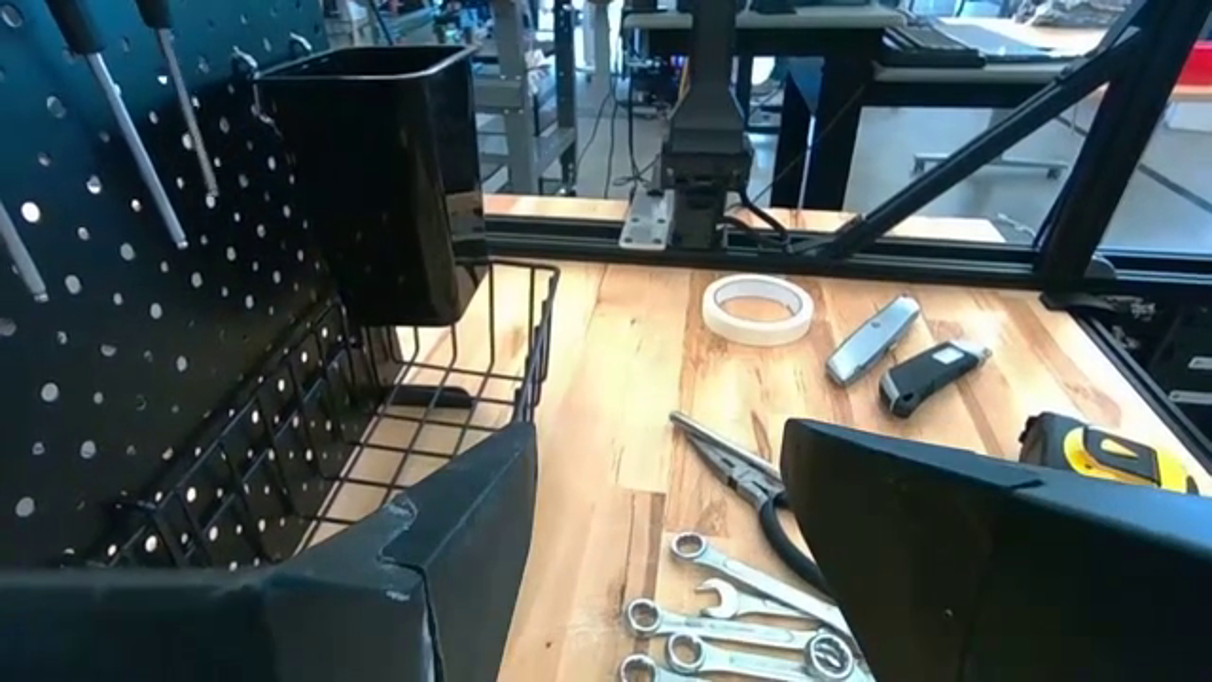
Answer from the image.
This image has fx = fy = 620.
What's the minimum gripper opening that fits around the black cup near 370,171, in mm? 87 millimeters
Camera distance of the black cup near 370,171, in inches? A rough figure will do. 11 inches
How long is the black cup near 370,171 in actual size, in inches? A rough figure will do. 6 inches
